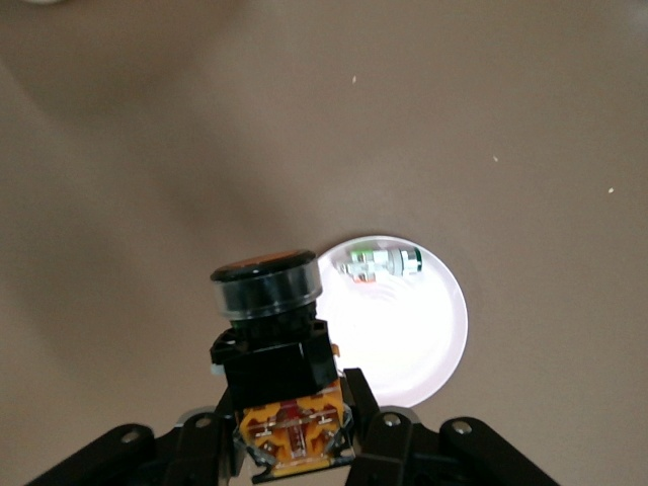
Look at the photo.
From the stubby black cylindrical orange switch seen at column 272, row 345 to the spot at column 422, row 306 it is 324 mm.
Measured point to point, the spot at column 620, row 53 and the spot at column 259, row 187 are 395 mm apart.
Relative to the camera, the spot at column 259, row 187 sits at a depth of 403 mm.
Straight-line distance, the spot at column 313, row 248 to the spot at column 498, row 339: 223 mm.
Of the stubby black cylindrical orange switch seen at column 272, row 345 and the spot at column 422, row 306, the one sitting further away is the spot at column 422, row 306.
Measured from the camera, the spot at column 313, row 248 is 410 mm away.
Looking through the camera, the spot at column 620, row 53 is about 399 mm away.
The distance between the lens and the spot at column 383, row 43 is 394 mm.
